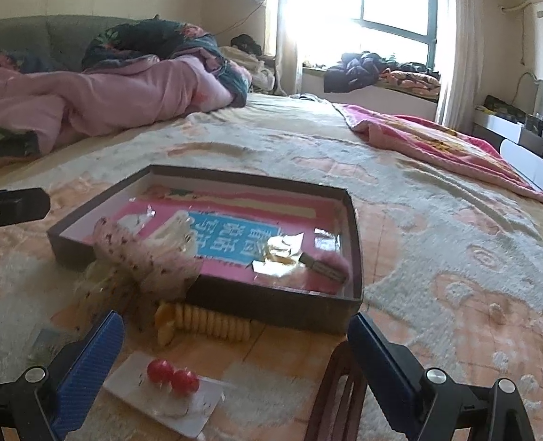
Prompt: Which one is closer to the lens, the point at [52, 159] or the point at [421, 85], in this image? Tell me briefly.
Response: It's the point at [52, 159].

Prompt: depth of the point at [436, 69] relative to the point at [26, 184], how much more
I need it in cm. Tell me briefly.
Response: Estimated 205.9 cm.

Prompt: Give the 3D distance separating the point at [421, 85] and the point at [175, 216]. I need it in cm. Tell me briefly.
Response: About 287.4 cm.

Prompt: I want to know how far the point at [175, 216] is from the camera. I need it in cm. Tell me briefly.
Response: Roughly 29.4 cm.

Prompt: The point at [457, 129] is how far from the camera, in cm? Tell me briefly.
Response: I'd estimate 225.6 cm.

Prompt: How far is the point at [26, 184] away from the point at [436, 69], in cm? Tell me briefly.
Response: My estimate is 348.0 cm.

